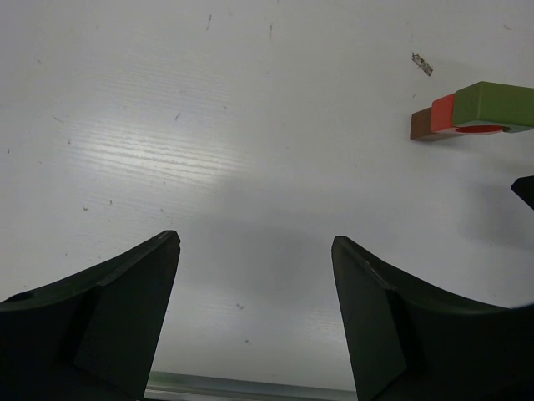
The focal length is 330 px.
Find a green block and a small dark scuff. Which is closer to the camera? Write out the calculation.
Green block: at (485, 104), depth ~ 25.0 cm
Small dark scuff: at (420, 62), depth ~ 36.7 cm
Comparison: 25.0 < 36.7
Closer: green block
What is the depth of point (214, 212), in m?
0.35
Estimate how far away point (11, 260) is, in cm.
32.6
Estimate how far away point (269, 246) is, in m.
0.36
